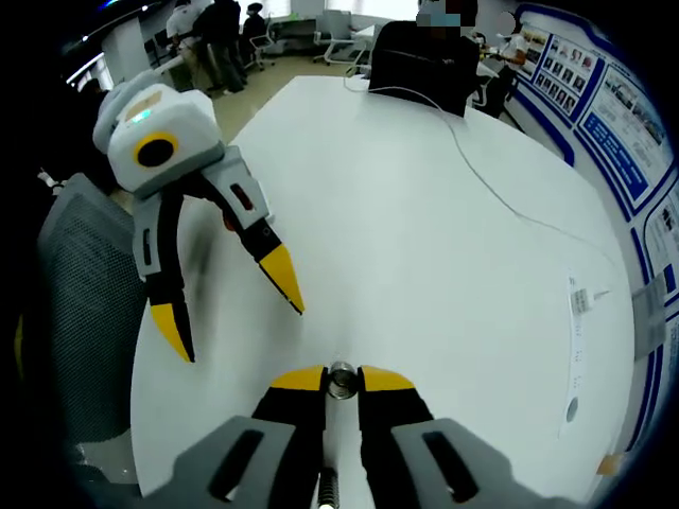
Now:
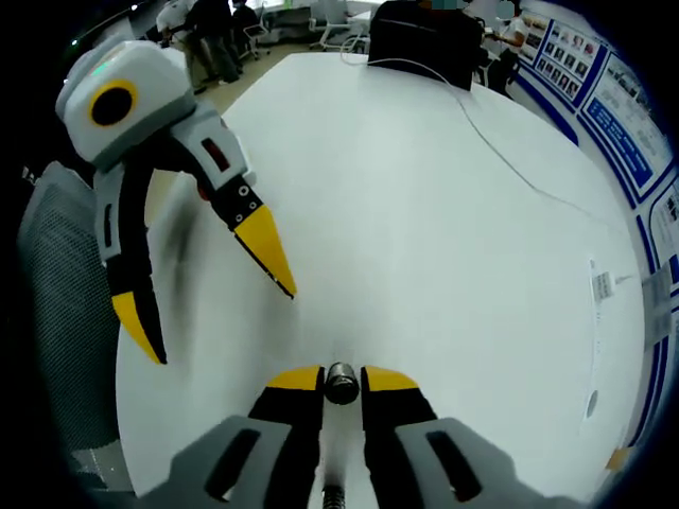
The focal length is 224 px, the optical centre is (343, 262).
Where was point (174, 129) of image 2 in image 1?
[205, 172]
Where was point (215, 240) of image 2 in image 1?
[232, 257]
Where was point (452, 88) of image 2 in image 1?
[446, 115]
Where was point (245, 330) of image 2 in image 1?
[259, 334]
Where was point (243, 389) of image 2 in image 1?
[256, 383]
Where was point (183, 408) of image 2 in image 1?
[199, 401]
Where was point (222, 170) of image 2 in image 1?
[247, 210]
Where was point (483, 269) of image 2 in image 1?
[459, 288]
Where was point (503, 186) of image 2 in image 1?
[485, 212]
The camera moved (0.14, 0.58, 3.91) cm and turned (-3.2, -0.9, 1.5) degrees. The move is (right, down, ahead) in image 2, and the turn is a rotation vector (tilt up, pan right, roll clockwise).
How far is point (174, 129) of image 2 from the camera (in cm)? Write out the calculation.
Same point in image 1: (205, 172)
Lens distortion: too large to triangulate
Depth by eye ≈ 8.3 cm
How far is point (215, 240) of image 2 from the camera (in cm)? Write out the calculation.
Same point in image 1: (232, 257)
Lens distortion: too large to triangulate
Depth by eye ≈ 17.0 cm
